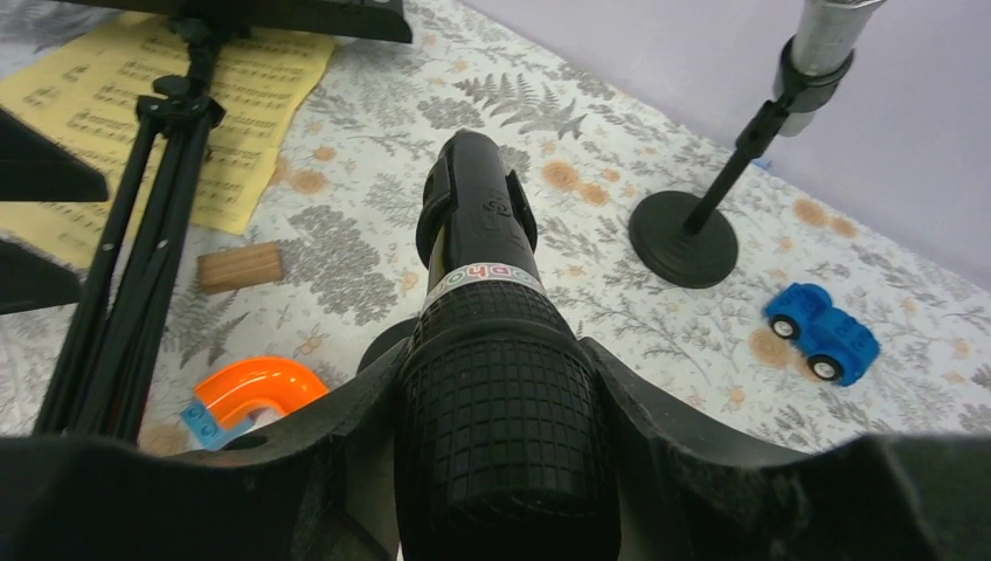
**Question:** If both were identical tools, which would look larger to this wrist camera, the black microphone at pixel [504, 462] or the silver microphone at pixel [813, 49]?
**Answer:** The black microphone.

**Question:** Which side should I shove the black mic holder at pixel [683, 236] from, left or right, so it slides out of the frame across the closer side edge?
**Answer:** Left.

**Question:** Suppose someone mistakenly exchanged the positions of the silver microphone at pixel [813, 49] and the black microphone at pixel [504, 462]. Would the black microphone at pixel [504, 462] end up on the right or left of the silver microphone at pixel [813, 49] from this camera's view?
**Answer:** Right.

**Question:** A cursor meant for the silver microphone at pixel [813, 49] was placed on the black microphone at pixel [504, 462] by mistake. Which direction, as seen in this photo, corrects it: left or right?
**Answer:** Right.

